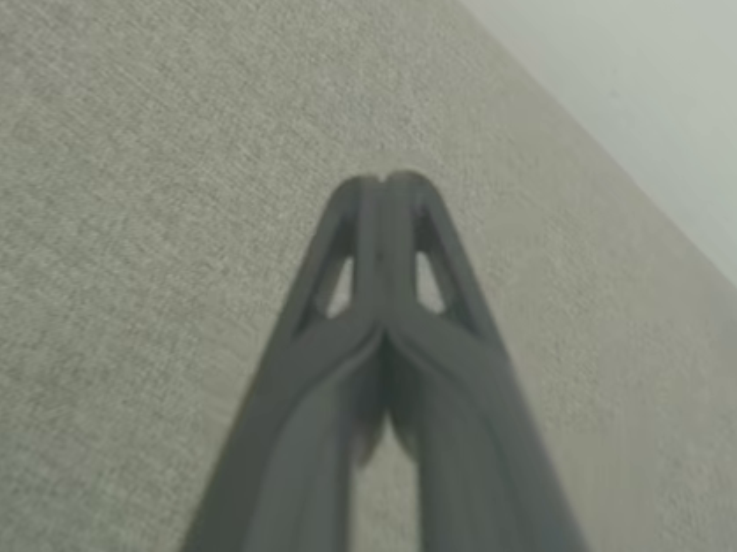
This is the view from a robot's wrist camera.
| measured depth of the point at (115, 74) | 228 mm |
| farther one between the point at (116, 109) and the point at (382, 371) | the point at (116, 109) |
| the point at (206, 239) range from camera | 228 mm |
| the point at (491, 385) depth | 77 mm |
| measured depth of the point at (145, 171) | 222 mm |
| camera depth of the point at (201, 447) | 205 mm |
